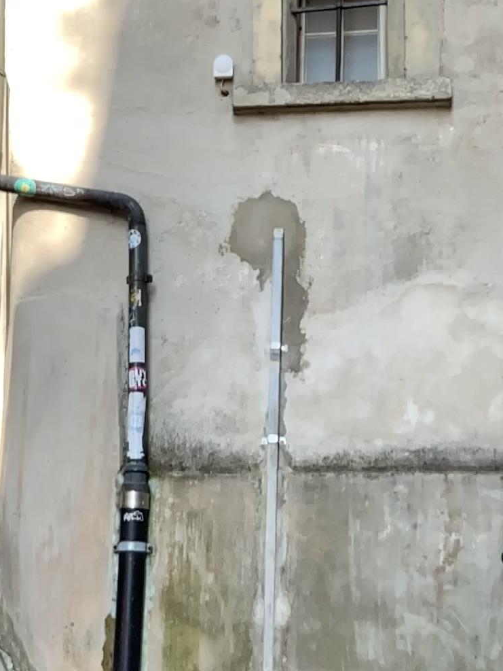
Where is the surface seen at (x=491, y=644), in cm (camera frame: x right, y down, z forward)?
(90, 115, 403)

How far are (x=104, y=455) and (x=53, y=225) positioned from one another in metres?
1.08

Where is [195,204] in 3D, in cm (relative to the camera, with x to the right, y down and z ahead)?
(-24, -55, 472)

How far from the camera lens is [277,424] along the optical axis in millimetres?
4412

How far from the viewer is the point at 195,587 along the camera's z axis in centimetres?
422

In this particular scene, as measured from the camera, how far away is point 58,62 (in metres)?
4.98

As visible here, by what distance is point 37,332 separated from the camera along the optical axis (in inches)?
186

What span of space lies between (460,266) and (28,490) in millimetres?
2021

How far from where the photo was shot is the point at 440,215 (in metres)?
4.61

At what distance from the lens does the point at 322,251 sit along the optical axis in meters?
4.61

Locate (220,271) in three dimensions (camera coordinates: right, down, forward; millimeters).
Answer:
(-127, -264, 4634)

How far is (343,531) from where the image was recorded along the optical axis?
166 inches

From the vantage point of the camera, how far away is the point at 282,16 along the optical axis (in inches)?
192

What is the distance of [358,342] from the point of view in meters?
4.49
